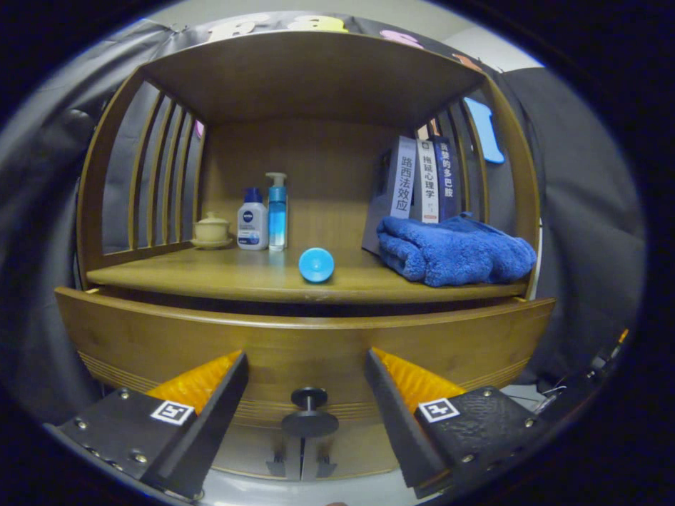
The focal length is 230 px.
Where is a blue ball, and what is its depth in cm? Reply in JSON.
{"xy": [317, 265], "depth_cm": 20.6}
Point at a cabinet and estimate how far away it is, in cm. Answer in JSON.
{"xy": [305, 215], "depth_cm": 52.7}
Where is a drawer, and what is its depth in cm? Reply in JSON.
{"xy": [305, 343], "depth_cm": 14.1}
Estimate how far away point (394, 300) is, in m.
0.188
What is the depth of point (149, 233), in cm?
32.3
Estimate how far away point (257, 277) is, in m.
0.229
